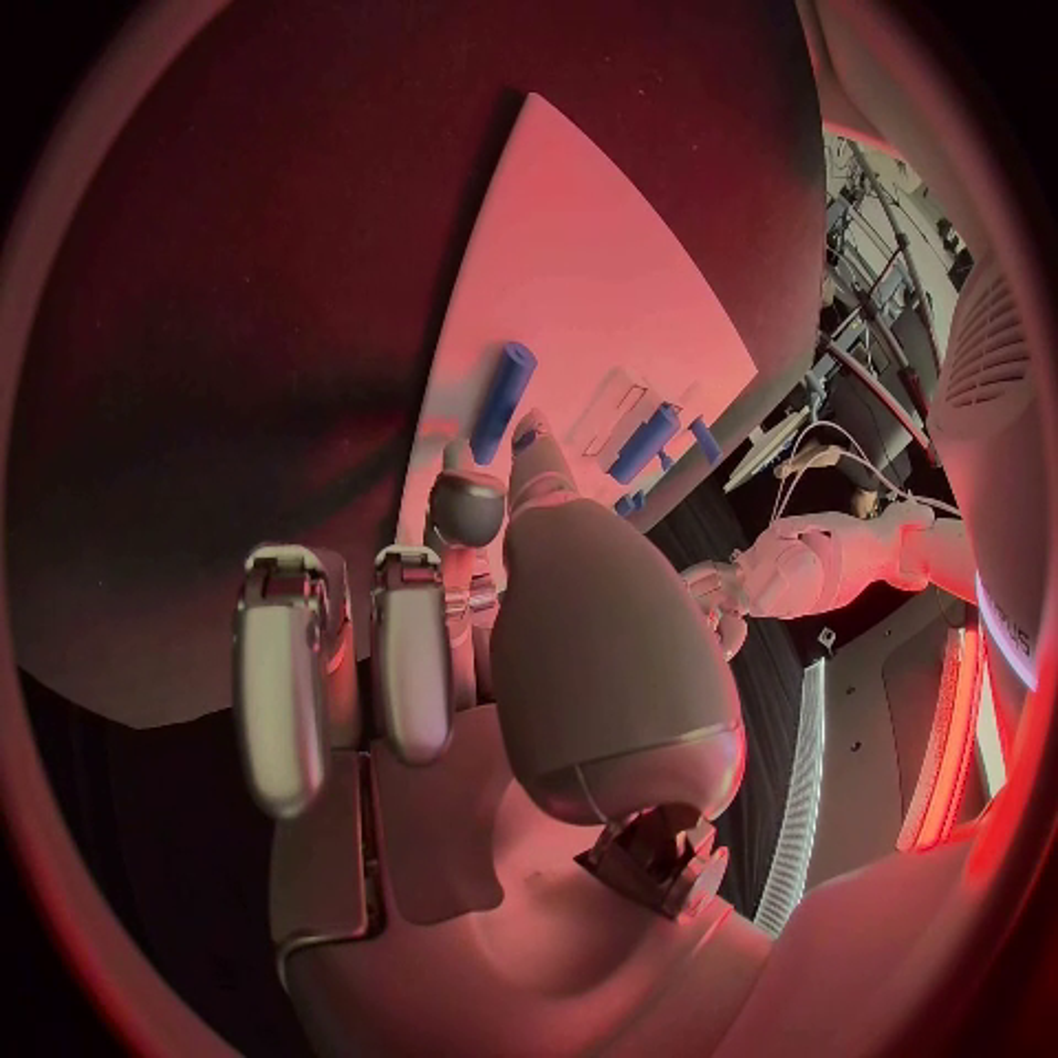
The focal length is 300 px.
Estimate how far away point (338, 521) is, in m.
0.141
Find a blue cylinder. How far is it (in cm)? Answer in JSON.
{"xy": [662, 424], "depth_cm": 18.1}
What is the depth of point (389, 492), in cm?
14.7
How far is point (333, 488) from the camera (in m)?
0.124
